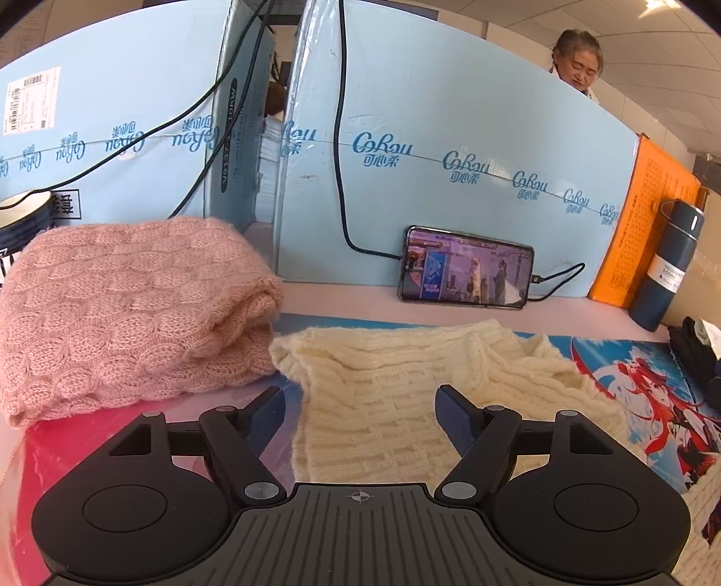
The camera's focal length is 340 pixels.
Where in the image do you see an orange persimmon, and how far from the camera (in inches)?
Not found.
Give the depth of the worktop at (343, 302) relative to the camera. I need it in inches. No need to be exact.
12 inches.
From this vantage point, how far off is the phone? I need it in inches. No need to be exact.
13 inches.
